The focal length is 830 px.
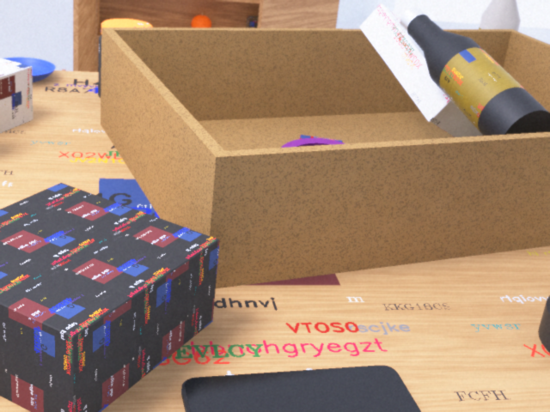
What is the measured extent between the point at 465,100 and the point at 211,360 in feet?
1.307

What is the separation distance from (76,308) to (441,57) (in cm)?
51.3

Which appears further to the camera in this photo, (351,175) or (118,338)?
(351,175)

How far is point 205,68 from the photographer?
3.366 ft

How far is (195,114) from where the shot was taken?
1048 millimetres

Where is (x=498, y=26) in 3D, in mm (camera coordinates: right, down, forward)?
(329, -265, 1215)

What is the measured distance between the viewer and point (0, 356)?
527 mm

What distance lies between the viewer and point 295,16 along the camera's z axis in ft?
8.482

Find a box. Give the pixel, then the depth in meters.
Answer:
(414,72), 0.946 meters

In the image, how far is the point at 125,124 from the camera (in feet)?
2.937

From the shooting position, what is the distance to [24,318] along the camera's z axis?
0.502 meters

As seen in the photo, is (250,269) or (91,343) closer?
(91,343)

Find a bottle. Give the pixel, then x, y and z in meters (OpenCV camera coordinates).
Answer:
[474,80], at (0.200, -0.126, 0.828)

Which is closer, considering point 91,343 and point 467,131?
point 91,343

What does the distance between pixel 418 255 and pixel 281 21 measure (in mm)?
1880

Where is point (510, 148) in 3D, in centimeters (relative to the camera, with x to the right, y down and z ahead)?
(21.5, -5.2, 75.6)

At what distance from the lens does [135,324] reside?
21.40 inches

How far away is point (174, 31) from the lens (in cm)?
98.9

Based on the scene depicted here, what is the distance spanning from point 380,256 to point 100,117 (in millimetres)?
454
